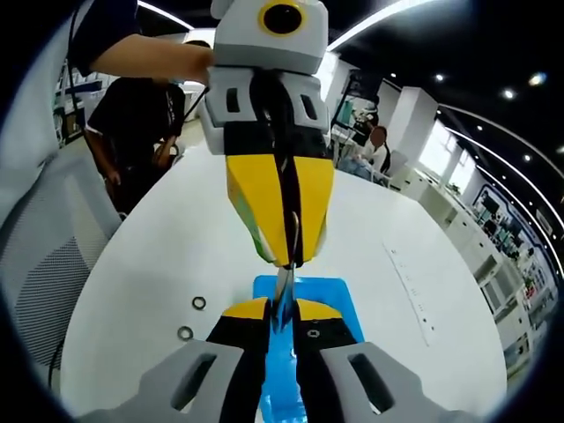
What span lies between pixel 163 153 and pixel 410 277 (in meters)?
1.062

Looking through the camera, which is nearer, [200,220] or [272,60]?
[272,60]

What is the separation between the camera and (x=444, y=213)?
7.513 feet

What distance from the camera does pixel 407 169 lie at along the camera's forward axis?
3.039m

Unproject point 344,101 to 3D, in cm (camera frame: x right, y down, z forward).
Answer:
(61.2, -115.7, 157.0)

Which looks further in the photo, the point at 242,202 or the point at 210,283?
the point at 210,283

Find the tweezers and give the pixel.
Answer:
(284, 295)

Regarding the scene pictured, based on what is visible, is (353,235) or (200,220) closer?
(200,220)

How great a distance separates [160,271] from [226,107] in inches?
9.15

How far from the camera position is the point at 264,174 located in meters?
0.076

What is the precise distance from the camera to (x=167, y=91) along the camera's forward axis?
0.613 meters

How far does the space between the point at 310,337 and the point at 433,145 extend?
17.588 ft

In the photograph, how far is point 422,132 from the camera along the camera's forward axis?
9.830ft

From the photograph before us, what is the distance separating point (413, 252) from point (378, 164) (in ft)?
6.153

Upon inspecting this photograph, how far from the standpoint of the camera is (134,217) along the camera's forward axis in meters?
0.260

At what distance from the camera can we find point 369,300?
279mm

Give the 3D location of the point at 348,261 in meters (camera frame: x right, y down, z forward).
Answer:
(0.128, 0.090, 0.347)

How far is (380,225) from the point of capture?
1.677 ft
